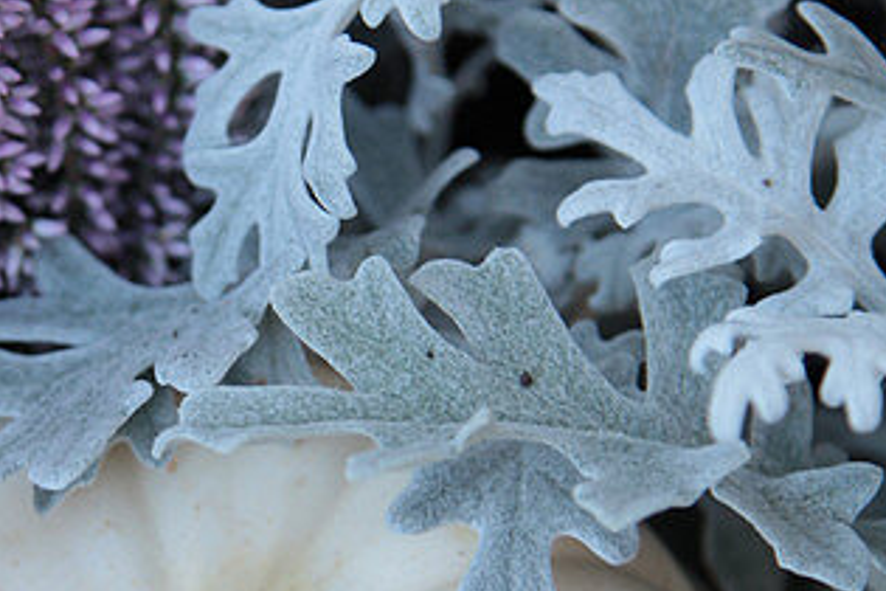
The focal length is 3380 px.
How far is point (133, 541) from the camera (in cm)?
32.7
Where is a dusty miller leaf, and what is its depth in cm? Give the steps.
Pixel: (530, 429)
Opposite edges: (189, 398), (850, 522)
Apparent size = √((850 − 189)² + (522 − 398)²) = 673 px
True size ≈ 5.9 cm
Depth = focal length × true size ÷ apparent size = 3380 × 5.9 ÷ 673 = 29.6 cm
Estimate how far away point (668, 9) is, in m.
0.323
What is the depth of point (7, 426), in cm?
31.4
